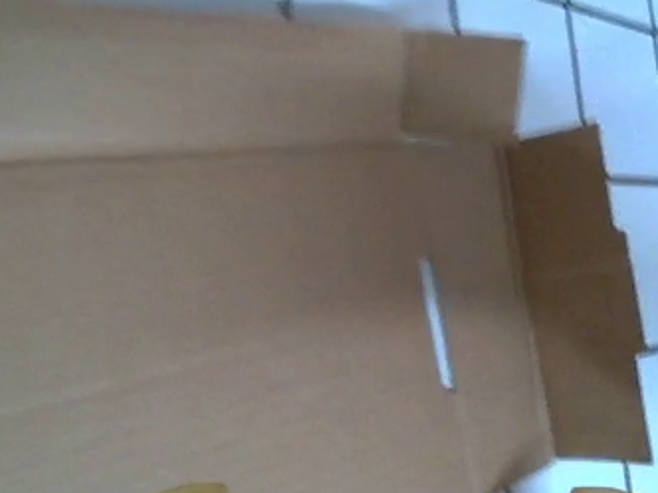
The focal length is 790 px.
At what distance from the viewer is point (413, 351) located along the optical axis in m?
0.323

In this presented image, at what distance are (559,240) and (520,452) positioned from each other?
100 millimetres

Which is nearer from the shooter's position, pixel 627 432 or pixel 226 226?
pixel 226 226

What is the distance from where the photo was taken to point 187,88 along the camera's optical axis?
0.890 feet

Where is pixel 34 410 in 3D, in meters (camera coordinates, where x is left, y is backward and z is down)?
(0.083, -0.228, 0.046)

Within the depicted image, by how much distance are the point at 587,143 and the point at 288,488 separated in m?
0.193

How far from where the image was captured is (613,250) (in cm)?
33.6

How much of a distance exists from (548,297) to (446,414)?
78 mm

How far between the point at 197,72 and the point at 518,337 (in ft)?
0.636

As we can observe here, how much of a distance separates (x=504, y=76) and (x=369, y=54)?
2.33 inches

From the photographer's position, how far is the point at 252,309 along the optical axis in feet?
0.907

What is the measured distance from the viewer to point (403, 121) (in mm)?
336

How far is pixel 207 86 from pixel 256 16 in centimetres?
3.8

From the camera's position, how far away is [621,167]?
447mm

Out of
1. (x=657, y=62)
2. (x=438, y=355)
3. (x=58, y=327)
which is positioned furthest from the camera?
(x=657, y=62)

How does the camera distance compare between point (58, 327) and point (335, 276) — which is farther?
point (335, 276)

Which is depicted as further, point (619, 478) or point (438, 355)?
point (619, 478)

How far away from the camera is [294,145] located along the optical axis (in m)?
0.297

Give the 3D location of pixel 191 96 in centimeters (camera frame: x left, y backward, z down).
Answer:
(4.7, -27.1, -5.2)

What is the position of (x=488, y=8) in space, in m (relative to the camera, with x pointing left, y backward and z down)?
(-0.080, -0.384, -0.119)

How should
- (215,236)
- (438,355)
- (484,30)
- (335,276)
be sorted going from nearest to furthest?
(215,236) → (335,276) → (438,355) → (484,30)

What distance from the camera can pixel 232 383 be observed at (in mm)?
268

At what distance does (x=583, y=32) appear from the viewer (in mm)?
438
